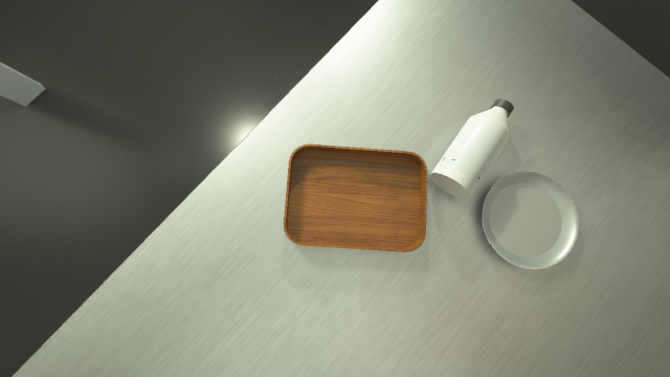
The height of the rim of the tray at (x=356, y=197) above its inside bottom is 2.6 cm.
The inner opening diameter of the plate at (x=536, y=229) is 14.9 cm.
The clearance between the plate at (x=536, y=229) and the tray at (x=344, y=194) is 8.9 cm.
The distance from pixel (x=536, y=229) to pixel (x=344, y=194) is 30.4 cm.
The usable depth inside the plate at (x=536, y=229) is 1.3 cm.
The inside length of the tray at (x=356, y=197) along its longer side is 20.2 cm.
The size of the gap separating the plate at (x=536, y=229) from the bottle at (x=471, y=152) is 2.7 cm.
